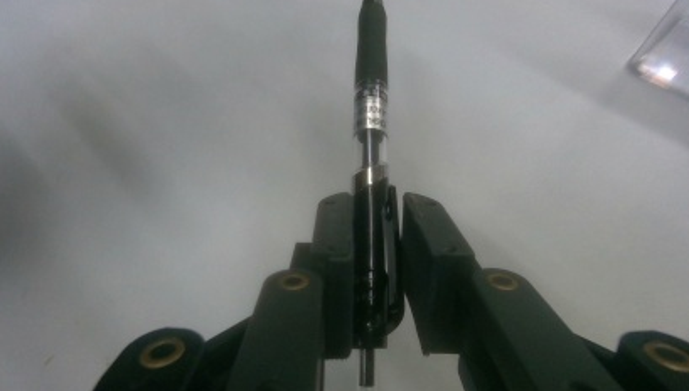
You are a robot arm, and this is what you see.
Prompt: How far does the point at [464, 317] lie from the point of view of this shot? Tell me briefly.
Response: Roughly 71mm.

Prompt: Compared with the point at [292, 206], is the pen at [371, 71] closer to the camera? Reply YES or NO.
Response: YES

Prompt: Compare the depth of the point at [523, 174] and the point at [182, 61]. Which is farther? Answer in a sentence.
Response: The point at [182, 61] is the farther one.

